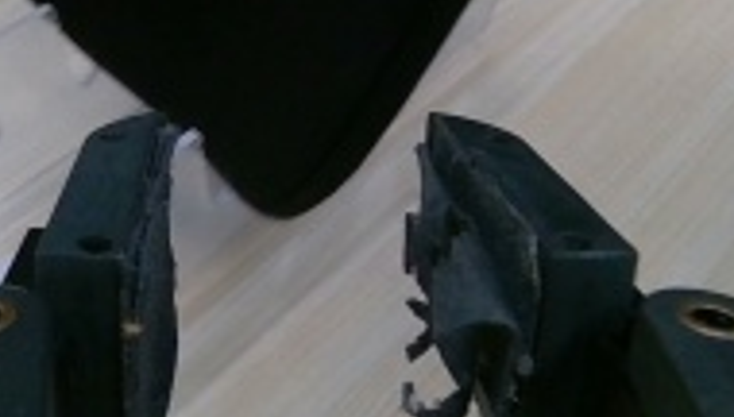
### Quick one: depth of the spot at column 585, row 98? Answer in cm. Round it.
33

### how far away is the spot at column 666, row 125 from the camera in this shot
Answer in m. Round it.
0.33

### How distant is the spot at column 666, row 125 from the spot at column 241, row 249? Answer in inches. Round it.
7

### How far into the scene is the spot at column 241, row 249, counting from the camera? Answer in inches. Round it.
11

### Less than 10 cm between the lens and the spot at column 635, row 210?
no

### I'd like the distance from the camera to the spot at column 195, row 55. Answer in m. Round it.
0.19

